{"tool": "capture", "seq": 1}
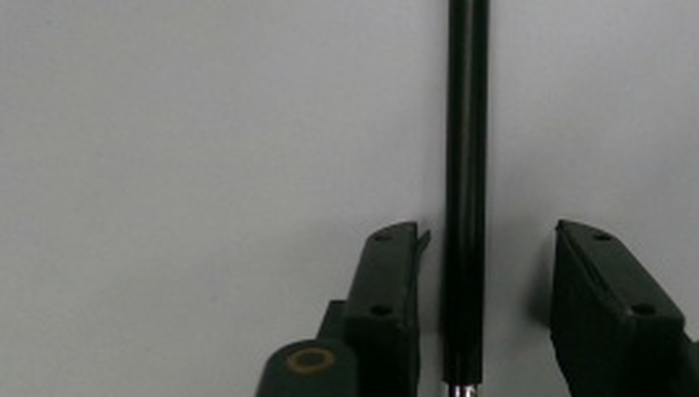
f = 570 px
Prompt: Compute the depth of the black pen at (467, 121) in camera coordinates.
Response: 10.5 cm

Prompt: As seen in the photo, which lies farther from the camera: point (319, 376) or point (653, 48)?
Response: point (653, 48)

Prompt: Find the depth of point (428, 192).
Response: 10.9 cm

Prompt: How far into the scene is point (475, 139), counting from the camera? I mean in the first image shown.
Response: 10.5 cm

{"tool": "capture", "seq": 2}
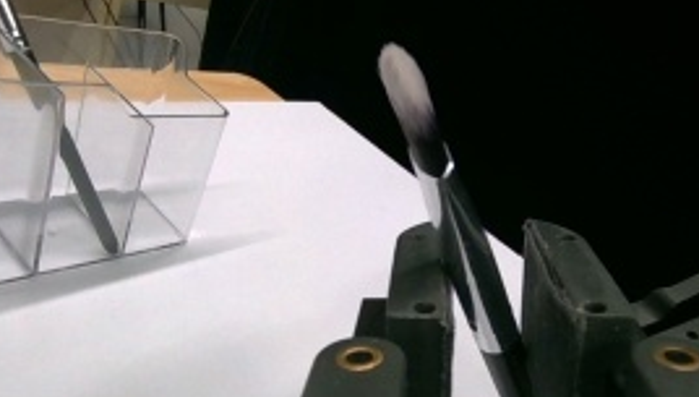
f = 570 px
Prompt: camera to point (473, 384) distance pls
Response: 32.2 cm

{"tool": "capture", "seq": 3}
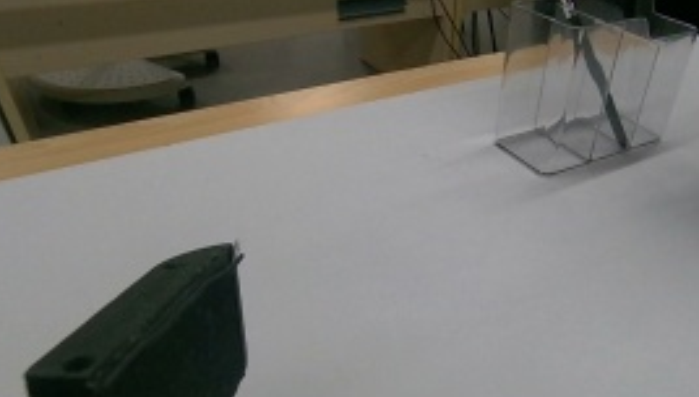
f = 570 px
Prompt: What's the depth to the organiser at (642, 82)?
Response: 36.8 cm

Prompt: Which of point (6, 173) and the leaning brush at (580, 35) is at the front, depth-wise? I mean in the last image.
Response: the leaning brush at (580, 35)

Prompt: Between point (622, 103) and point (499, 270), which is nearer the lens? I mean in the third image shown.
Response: point (499, 270)

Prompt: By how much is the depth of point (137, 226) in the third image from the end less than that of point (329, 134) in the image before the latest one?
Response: 44.5 cm

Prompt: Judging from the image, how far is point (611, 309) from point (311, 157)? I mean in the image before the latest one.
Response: 44.2 cm

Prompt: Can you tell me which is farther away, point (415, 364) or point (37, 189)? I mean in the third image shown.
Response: point (37, 189)

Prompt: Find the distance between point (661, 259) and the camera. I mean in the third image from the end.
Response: 10.1 cm

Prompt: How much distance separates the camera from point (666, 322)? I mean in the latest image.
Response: 25.6 cm

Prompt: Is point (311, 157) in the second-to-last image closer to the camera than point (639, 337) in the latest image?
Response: no

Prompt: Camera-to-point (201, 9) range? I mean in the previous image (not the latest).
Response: 185.4 cm

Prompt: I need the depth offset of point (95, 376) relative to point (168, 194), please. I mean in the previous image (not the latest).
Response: -6.4 cm

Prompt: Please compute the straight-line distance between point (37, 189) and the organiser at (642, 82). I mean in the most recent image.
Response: 39.6 cm

